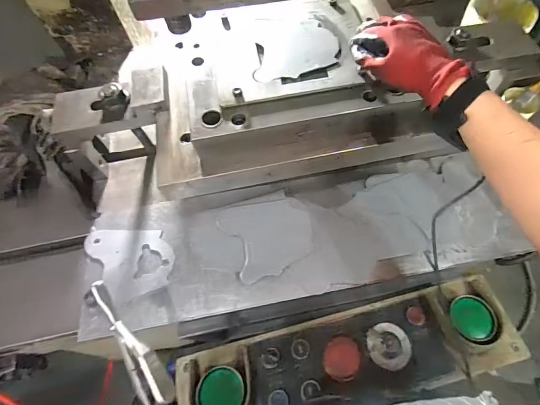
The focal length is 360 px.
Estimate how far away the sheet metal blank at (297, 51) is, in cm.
53.8
